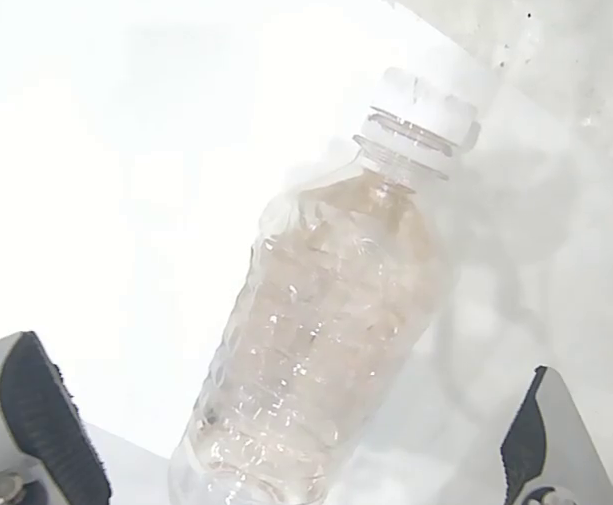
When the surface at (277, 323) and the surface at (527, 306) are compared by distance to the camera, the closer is the surface at (277, 323).
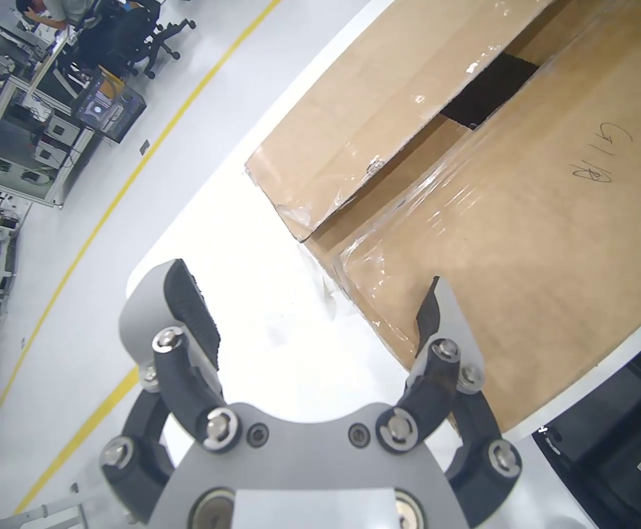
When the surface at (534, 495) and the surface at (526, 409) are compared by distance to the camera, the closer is the surface at (526, 409).
